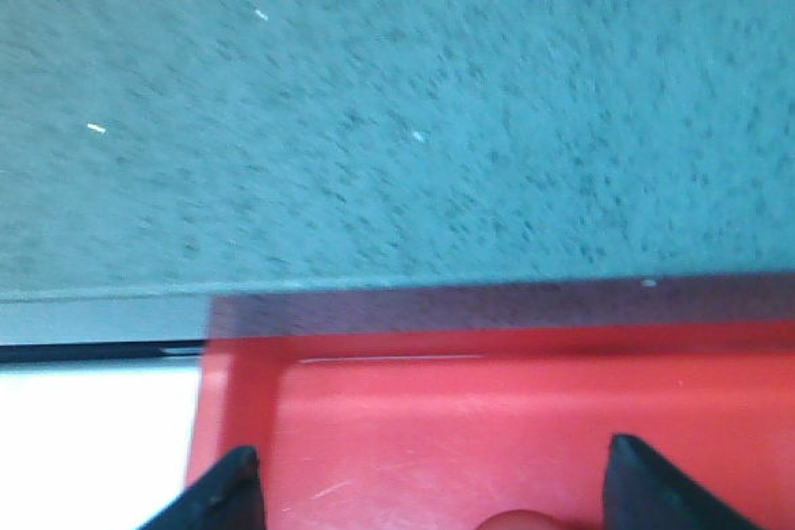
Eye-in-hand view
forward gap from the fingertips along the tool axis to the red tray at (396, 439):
143 millimeters
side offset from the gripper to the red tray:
left 18 millimeters
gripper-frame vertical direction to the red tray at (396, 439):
down
